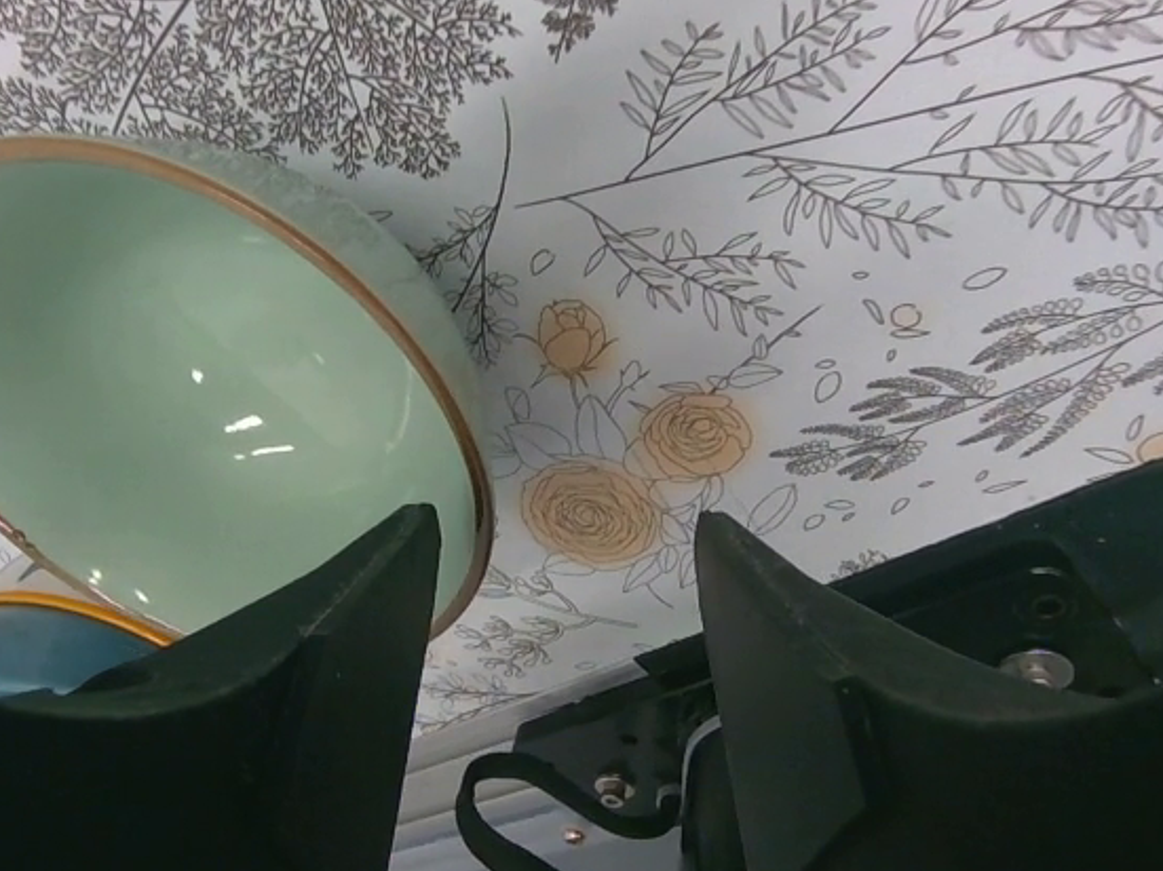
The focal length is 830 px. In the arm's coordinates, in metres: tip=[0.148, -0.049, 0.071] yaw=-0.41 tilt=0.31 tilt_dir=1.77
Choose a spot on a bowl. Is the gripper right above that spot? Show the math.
Bowl: at (188, 374)
Going straight down, the gripper lands at: (612, 360)
Error right in the picture ≈ -0.098 m
Error up in the picture ≈ -0.002 m
Picture right, in the arm's axes = (cos(yaw), sin(yaw)) = (cos(-0.41), sin(-0.41)) = (0.917, -0.399)
Picture up, in the arm's axes = (-sin(yaw), cos(yaw)) = (0.399, 0.917)
Move = error right × picture right + error up × picture up = -0.098 × (0.917, -0.399) + (-0.002) × (0.399, 0.917) = (-0.091, 0.037) m
Target = tip + move = (0.148, -0.049) + (-0.091, 0.037) = (0.057, -0.012) m
Length of the move = √((-0.091)² + 0.037²) = 0.098 m
Lined up (within 0.02 m)? 0.098 ≥ 0.02, so no
